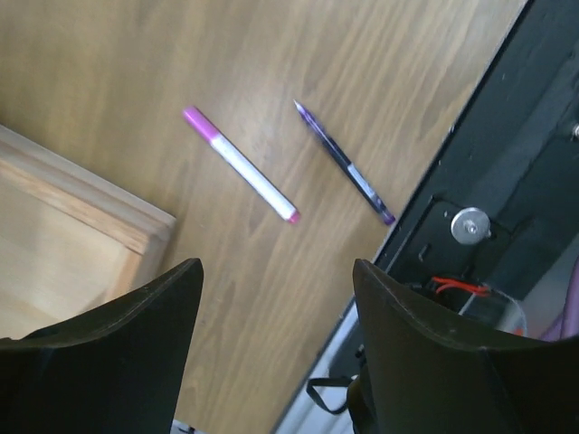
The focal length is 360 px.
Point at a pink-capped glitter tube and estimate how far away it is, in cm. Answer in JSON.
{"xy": [195, 117], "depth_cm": 27.5}
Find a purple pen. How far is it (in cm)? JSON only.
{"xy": [328, 142], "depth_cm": 27.0}
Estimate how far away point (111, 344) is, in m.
0.075
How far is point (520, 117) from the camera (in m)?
0.257
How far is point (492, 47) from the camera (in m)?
0.246
